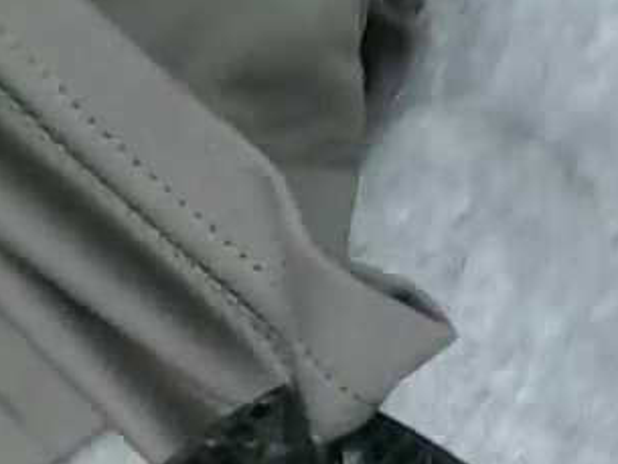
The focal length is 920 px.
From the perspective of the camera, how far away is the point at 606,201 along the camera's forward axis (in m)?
0.286

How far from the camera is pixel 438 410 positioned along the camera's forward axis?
273 mm

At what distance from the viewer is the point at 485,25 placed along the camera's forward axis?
0.280 meters

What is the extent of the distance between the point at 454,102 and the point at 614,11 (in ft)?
0.201

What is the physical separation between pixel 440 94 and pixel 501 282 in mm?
58

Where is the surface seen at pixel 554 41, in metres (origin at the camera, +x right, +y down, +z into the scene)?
(0.075, -0.059, 0.282)

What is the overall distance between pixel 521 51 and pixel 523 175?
0.132 feet

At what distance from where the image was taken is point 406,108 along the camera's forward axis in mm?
265

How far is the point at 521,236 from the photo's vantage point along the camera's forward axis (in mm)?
268

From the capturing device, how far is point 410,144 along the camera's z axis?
26.3cm

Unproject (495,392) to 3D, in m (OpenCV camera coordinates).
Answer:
(0.056, 0.049, 0.273)

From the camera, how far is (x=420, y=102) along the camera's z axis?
266mm

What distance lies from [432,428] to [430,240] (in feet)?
0.190

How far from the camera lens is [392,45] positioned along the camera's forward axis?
0.896ft

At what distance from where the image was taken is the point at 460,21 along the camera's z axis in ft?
0.916

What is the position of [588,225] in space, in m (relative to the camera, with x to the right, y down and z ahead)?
(0.086, -0.002, 0.278)
